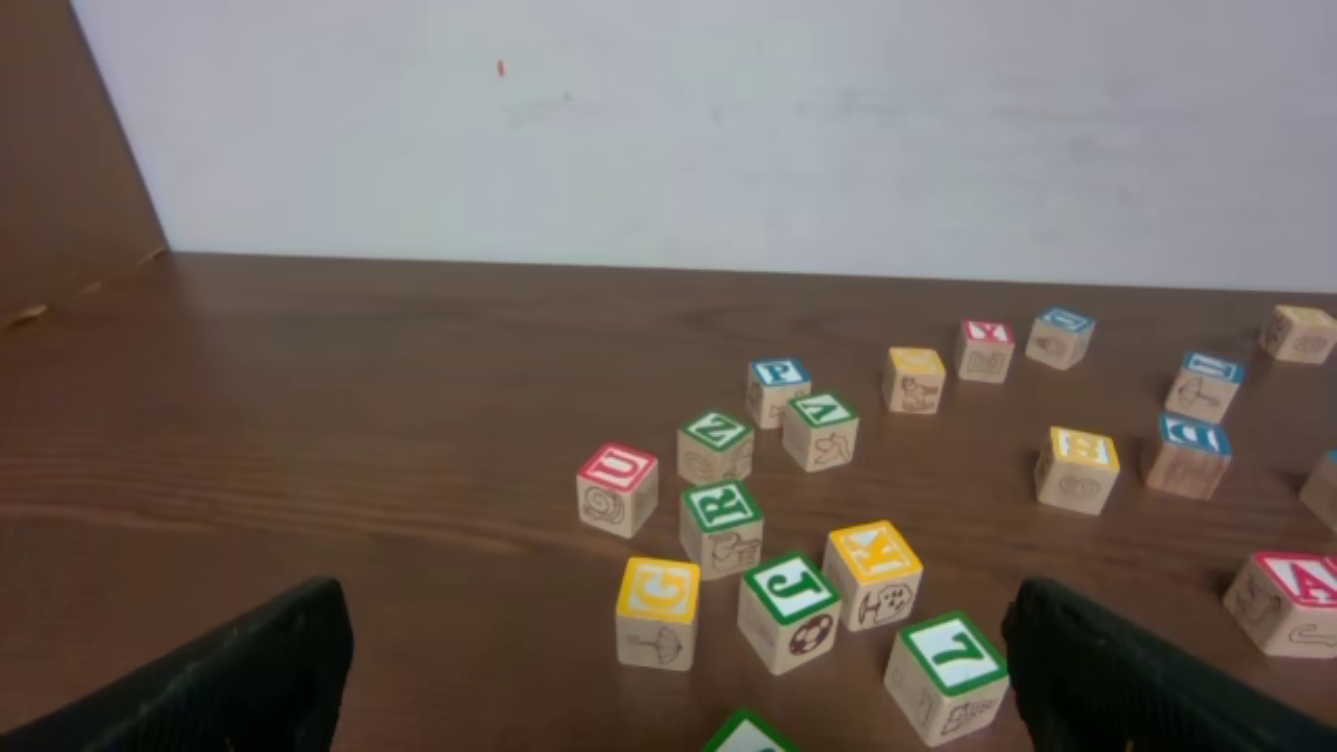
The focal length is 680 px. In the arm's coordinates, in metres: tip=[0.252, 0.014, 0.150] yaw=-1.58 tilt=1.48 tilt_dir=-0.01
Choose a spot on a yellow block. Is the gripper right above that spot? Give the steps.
Yellow block: at (661, 583)
Going straight down, the gripper lands: below the image
Offset right in the image ~ -0.002 m
Offset up in the image ~ 0.124 m
Image right, in the arm's axes = (cos(yaw), sin(yaw)) = (cos(-1.58), sin(-1.58)) = (-0.009, -1.000)
Image up, in the arm's axes = (-sin(yaw), cos(yaw)) = (1.000, -0.009)
Move = offset right * image right + offset up * image up = -0.002 * (-0.009, -1.000) + 0.124 * (1.000, -0.009) = (0.124, 0.001) m
Goal = tip + move = (0.252, 0.014) + (0.124, 0.001) = (0.376, 0.015) m
Length of the move = sqrt(0.124**2 + 0.001**2) = 0.124 m
Lined up (within 0.02 m)? 0.124 >= 0.02, so no
